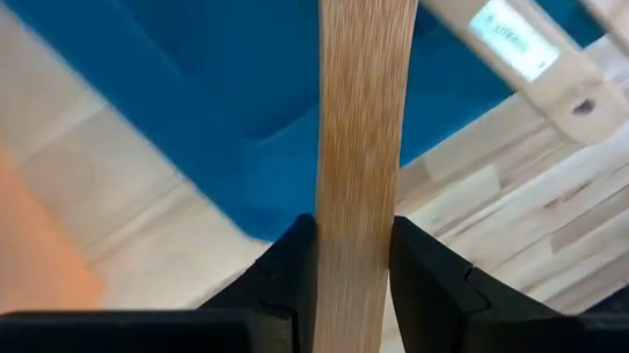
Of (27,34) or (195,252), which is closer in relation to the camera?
(27,34)

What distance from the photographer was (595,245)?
40.8 centimetres

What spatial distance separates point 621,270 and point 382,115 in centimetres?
54.3

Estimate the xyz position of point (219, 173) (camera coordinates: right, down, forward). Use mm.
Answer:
(-53, -2, 209)

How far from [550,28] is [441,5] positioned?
0.137 ft

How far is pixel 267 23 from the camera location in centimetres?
17.9

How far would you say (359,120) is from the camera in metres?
0.097

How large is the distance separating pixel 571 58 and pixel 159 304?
0.944ft

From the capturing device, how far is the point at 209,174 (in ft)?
0.683

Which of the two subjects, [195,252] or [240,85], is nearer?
[240,85]

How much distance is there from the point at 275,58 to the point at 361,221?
0.119 metres

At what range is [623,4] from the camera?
143mm

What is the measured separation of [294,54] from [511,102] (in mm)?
162

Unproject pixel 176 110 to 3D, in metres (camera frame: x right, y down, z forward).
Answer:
(-0.069, -0.033, 0.189)

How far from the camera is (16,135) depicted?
179 millimetres

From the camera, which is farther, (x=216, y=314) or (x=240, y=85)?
(x=240, y=85)

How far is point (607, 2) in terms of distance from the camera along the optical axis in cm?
14.2

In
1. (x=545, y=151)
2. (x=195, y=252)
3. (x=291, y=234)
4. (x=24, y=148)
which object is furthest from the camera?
(x=545, y=151)

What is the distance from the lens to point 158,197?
0.743 feet

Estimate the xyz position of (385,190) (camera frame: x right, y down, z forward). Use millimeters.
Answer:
(19, 4, 100)

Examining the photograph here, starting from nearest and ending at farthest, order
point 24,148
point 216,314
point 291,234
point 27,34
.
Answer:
point 216,314 < point 291,234 < point 27,34 < point 24,148

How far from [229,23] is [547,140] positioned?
0.253 meters

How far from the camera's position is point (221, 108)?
0.195 m
